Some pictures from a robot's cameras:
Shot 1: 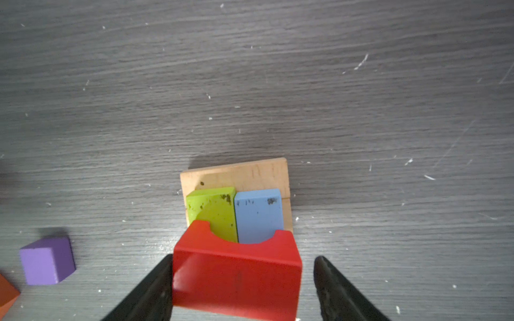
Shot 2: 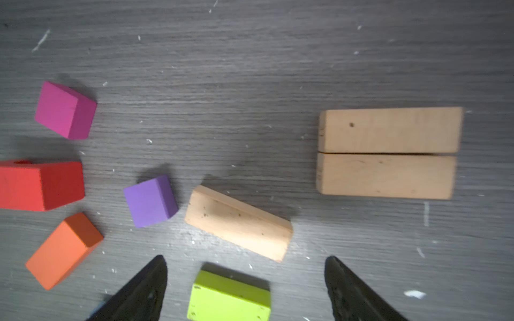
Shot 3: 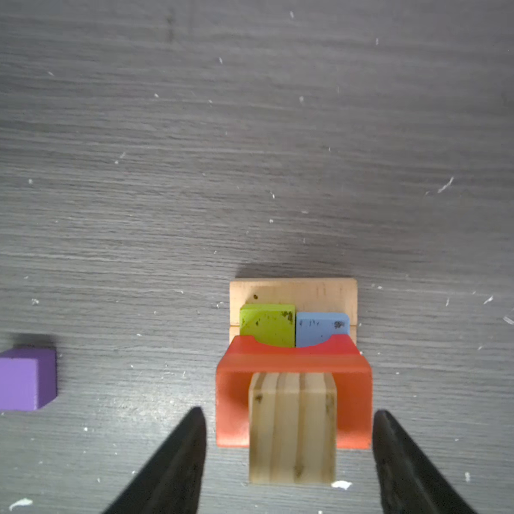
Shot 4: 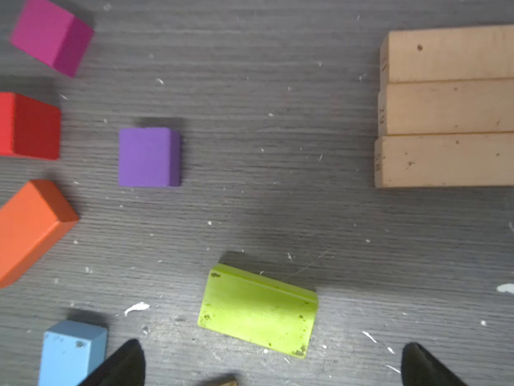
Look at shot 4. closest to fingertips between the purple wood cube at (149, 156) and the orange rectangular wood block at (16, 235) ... the purple wood cube
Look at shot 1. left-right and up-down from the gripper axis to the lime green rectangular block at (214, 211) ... left 1.9 centimeters and up 1.2 centimeters
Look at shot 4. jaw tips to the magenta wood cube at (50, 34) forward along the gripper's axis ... 11.4 centimeters
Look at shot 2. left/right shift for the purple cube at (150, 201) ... left 6.8 centimeters
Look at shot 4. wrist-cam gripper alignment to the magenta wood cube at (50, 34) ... left 12.2 centimeters and up 9.4 centimeters
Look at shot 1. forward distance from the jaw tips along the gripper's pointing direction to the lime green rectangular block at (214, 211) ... 2.4 centimeters
